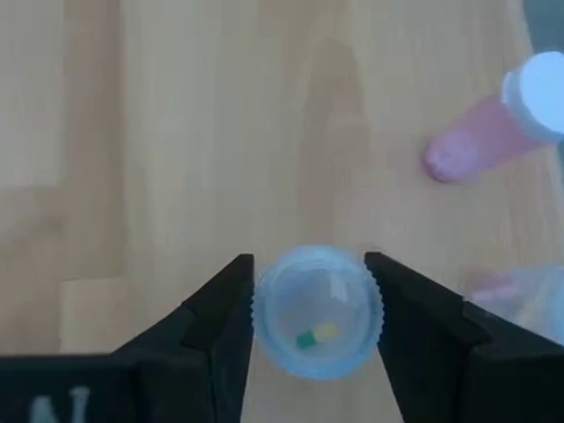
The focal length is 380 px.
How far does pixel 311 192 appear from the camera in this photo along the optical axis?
0.157 metres

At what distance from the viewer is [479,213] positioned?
165mm

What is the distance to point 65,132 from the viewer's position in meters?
0.190

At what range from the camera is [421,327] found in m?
0.074

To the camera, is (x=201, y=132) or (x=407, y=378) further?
(x=201, y=132)

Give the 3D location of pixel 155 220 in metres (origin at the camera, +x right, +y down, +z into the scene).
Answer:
(-0.049, 0.003, 0.146)

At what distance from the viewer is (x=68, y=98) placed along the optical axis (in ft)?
0.634

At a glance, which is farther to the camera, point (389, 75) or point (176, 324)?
point (389, 75)

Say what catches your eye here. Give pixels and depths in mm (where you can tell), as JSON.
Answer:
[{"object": "ribbed cap", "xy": [268, 308], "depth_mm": 90}, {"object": "pink bottle", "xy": [512, 118], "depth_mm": 121}, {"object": "clear medicine bottle", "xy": [315, 310]}]

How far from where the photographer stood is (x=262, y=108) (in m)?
0.160

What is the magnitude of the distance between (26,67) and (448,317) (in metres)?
0.224

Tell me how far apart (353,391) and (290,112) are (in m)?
0.114

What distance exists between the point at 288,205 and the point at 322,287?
6.9cm

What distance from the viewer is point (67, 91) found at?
194 millimetres

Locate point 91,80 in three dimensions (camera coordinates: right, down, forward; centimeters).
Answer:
(-10.0, -6.8, 19.6)

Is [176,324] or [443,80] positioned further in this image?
[443,80]

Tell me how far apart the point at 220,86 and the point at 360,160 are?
0.218 ft

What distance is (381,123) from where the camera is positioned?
0.547ft
